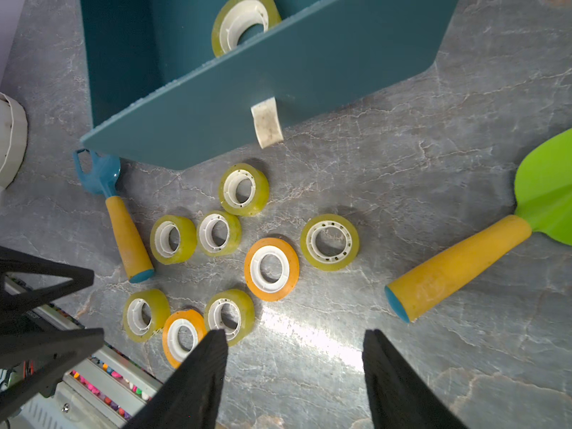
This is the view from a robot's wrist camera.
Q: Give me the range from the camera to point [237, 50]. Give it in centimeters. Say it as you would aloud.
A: nine centimetres
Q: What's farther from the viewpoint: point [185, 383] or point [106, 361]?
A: point [106, 361]
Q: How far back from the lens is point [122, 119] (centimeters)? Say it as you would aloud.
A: twelve centimetres
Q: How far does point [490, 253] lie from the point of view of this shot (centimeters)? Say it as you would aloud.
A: sixteen centimetres
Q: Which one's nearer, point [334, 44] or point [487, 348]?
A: point [334, 44]
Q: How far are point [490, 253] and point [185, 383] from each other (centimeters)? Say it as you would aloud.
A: nineteen centimetres
